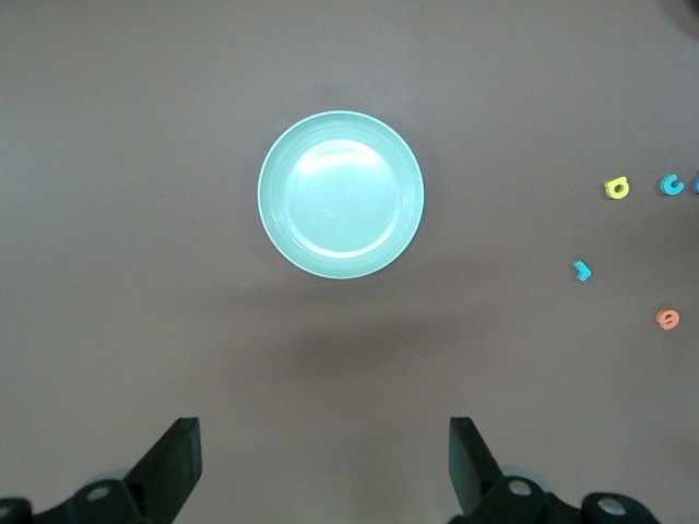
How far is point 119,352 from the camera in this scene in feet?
1.844

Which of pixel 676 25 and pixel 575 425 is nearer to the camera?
pixel 676 25

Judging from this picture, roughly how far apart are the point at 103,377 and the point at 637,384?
0.728 metres

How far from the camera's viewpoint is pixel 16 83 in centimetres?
49.8

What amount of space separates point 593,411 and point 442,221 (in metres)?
0.342

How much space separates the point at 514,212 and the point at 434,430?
1.032 ft

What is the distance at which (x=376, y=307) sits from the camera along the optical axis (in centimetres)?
55.2

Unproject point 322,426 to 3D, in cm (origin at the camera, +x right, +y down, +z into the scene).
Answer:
(-4.2, 22.1, 58.5)

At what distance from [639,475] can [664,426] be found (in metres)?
0.081

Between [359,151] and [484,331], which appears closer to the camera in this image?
[359,151]

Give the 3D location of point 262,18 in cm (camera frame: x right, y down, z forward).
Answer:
(-10.4, -28.8, 48.6)

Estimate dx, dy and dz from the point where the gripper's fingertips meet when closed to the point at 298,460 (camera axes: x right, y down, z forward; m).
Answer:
(-0.066, 0.211, 0.431)

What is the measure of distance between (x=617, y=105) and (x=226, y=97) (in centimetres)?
47.0

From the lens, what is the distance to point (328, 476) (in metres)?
0.600

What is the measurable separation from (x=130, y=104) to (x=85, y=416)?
1.383 ft

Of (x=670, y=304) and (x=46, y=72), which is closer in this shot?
(x=46, y=72)

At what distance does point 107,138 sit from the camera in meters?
0.510

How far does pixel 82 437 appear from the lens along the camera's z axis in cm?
58.4

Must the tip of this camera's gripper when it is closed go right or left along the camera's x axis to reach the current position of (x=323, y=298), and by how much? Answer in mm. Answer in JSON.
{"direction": "left", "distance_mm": 27}

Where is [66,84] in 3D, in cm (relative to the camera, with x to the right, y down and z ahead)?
(-34.1, -21.7, 49.9)

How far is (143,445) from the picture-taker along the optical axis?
0.587 metres

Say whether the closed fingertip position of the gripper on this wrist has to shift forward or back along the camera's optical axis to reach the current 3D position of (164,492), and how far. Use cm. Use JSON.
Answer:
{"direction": "back", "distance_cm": 4.3}

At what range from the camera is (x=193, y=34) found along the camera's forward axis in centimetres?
48.9

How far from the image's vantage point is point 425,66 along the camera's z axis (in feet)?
1.631

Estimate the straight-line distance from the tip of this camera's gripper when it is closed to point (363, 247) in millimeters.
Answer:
377
